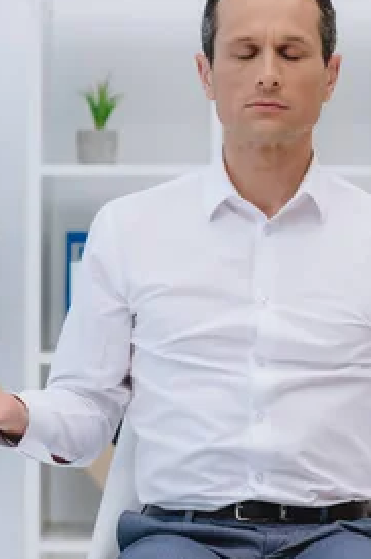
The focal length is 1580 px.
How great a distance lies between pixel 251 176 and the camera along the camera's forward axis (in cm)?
231

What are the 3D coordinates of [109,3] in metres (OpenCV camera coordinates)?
(-0.18, -0.64, 3.65)

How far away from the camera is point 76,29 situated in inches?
144

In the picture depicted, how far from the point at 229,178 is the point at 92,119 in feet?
4.43

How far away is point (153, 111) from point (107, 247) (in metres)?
1.39

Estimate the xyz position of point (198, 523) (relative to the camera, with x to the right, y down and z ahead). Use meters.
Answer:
(0.02, 0.33, 2.17)

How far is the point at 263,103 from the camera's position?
7.23 ft

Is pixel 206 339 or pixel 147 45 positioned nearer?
pixel 206 339

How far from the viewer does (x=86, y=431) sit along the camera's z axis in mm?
2238

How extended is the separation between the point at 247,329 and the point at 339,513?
286 mm

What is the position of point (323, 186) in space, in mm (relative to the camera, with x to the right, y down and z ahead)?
(204, -138, 2338)

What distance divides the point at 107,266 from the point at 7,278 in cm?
142

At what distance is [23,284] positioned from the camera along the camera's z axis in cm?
369

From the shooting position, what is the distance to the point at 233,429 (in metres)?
2.21

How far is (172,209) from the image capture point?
91.7 inches

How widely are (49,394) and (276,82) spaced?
0.54 metres

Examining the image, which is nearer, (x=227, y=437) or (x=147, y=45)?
(x=227, y=437)

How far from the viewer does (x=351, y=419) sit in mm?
2233

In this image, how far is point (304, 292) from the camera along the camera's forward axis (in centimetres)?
226

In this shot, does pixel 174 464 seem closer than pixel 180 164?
Yes

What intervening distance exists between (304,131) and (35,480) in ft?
4.56
